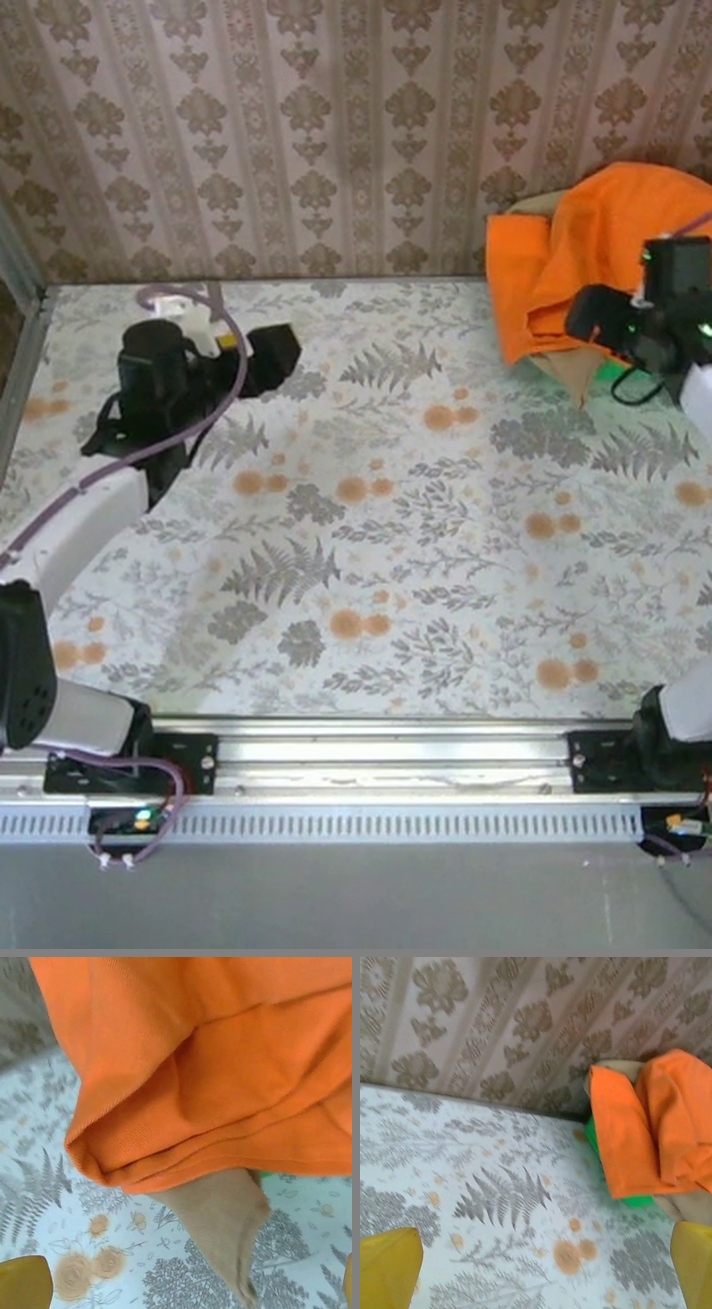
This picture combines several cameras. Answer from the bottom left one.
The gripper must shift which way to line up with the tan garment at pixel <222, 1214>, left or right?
right
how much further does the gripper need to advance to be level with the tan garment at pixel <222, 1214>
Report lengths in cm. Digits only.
10.1
